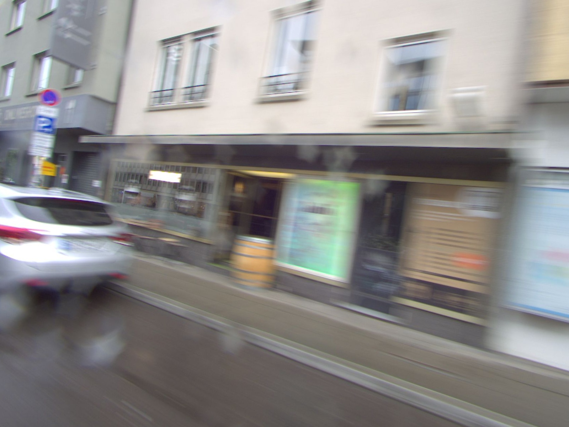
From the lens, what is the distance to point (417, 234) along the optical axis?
5349 millimetres

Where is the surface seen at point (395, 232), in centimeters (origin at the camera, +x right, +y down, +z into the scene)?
(265, 44, 817)

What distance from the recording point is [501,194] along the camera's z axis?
467cm

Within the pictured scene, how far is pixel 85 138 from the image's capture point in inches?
424

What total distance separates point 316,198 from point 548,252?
12.0 ft

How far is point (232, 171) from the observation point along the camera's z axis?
325 inches

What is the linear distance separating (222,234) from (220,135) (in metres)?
2.28

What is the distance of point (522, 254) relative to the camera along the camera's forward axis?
4328 millimetres

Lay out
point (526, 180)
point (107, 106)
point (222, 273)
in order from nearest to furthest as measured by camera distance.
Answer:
point (526, 180) < point (222, 273) < point (107, 106)

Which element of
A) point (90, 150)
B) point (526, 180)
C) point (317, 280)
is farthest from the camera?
point (90, 150)

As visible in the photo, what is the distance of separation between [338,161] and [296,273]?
7.09 feet

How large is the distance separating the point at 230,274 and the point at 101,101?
7.43m

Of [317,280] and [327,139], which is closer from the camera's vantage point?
[327,139]

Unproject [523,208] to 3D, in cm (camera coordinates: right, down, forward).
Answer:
(328, -7, 461)

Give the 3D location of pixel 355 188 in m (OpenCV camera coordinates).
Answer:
(1.25, -0.43, 6.11)

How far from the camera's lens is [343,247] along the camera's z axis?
6095mm

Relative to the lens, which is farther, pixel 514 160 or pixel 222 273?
pixel 222 273

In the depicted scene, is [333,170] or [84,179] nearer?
[333,170]

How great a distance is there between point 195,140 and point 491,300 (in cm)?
619

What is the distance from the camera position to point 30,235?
4292 millimetres

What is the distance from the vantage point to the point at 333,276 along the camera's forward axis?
613 cm

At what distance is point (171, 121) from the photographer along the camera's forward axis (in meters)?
9.77

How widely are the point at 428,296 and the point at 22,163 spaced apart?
17.5 m
